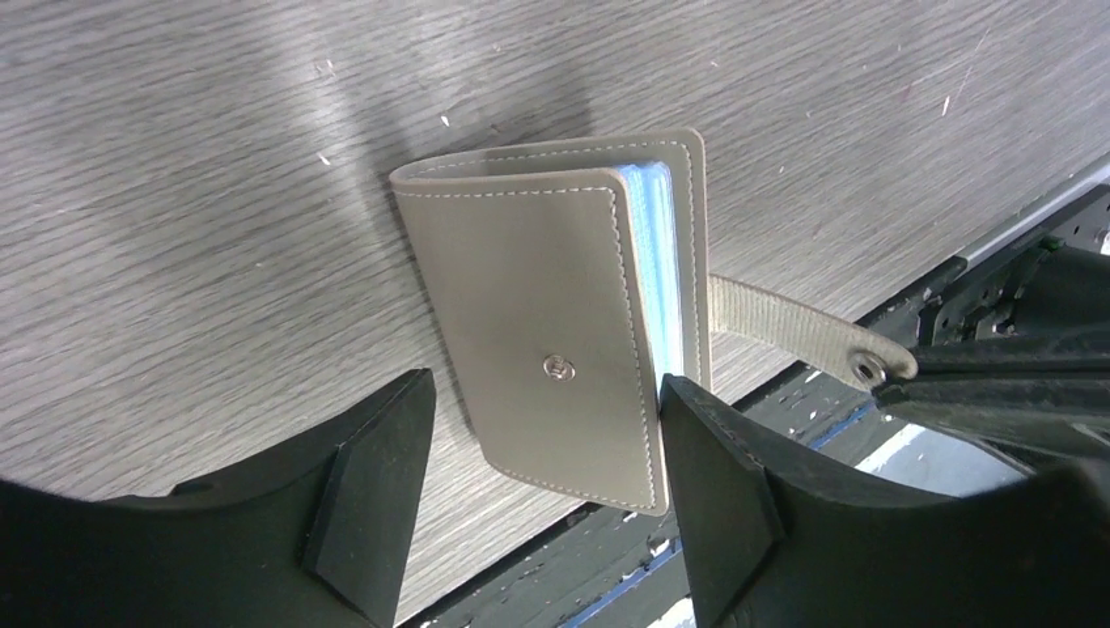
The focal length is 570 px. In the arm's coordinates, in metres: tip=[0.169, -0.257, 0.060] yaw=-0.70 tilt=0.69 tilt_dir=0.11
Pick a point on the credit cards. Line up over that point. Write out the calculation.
Credit cards: at (659, 262)
Spot straight below the gripper: (519, 364)
Gap right in the image ≈ 0.025 m
Gap up in the image ≈ 0.033 m
Image right, in the arm's axes = (cos(yaw), sin(yaw)) = (cos(-0.70), sin(-0.70)) = (0.765, -0.644)
Image up, in the arm's axes = (-sin(yaw), cos(yaw)) = (0.644, 0.765)
Move = gap right × image right + gap up × image up = 0.025 × (0.765, -0.644) + 0.033 × (0.644, 0.765) = (0.040, 0.009) m
Target = tip + move = (0.169, -0.257) + (0.040, 0.009) = (0.209, -0.248) m
Length of the move = √(0.040² + 0.009²) = 0.041 m
Already lined up (within 0.02 m)? 0.041 ≥ 0.02, so no
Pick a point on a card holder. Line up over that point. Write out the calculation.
Card holder: at (537, 314)
Spot straight below the gripper: (519, 364)
Gap right in the image ≈ 0.002 m
Gap up in the image ≈ 0.016 m
Image right, in the arm's axes = (cos(yaw), sin(yaw)) = (cos(-0.70), sin(-0.70)) = (0.765, -0.644)
Image up, in the arm's axes = (-sin(yaw), cos(yaw)) = (0.644, 0.765)
Move = gap right × image right + gap up × image up = 0.002 × (0.765, -0.644) + 0.016 × (0.644, 0.765) = (0.012, 0.011) m
Target = tip + move = (0.169, -0.257) + (0.012, 0.011) = (0.181, -0.246) m
Length of the move = √(0.012² + 0.011²) = 0.016 m
Already lined up (within 0.02 m)? 0.016 < 0.02, so yes
